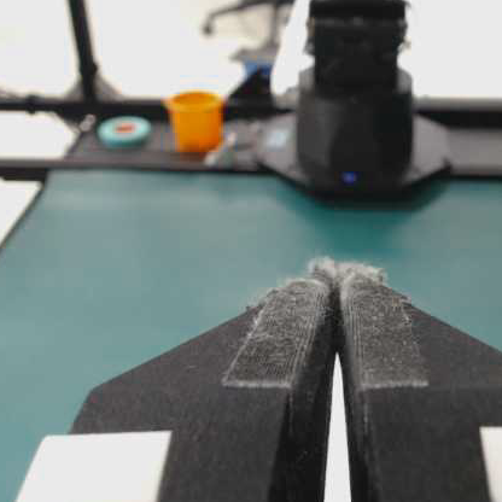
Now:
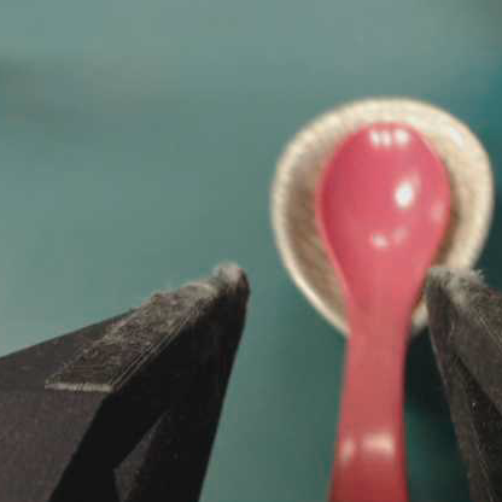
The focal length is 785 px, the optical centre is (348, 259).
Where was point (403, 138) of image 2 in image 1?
out of view
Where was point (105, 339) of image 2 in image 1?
on the gripper
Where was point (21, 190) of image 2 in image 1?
out of view
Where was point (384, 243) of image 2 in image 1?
out of view
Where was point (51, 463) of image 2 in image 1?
on the gripper
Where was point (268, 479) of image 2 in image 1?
out of view
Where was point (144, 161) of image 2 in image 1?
out of view
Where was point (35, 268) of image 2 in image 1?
out of view
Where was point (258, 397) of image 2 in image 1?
out of view
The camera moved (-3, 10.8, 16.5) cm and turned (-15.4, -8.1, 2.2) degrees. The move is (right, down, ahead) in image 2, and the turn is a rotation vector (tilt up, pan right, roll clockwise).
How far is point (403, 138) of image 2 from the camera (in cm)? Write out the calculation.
Match in image 1: out of view, so can't triangulate
Depth by eye ≈ 23.7 cm
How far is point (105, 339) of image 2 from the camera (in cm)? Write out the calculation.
Match in image 1: it moves with the camera, so can't triangulate
Depth by eye ≈ 10.6 cm
